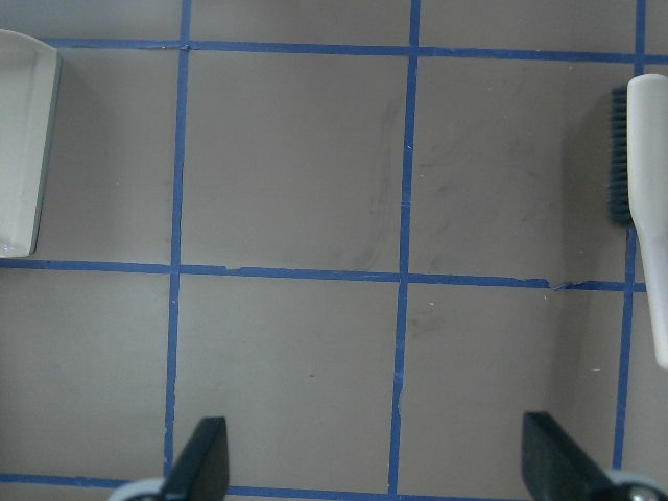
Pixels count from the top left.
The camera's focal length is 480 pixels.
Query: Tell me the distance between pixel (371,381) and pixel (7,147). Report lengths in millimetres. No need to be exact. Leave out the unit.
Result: 465
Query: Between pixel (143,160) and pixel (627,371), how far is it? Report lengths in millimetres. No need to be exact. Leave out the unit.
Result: 563
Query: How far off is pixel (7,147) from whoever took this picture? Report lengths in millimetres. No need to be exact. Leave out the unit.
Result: 517
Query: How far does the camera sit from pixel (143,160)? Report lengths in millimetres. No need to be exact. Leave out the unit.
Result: 516
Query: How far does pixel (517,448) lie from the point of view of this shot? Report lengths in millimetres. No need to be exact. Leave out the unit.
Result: 515
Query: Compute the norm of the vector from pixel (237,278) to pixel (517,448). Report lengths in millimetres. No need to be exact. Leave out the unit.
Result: 350
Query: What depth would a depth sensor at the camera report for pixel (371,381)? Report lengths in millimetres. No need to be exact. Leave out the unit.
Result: 517
